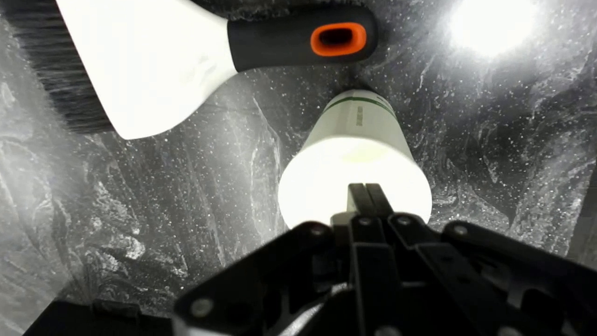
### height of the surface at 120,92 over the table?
Approximately 3.6cm.

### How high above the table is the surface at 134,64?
Approximately 3.5cm.

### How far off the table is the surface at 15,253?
Approximately 0.0cm.

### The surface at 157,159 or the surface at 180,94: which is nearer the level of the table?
The surface at 157,159.

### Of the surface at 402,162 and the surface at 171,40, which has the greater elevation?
The surface at 402,162.

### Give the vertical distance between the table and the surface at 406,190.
Approximately 10.7cm.

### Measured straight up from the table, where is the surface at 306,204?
Approximately 10.7cm.

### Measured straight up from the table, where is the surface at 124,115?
Approximately 3.3cm.

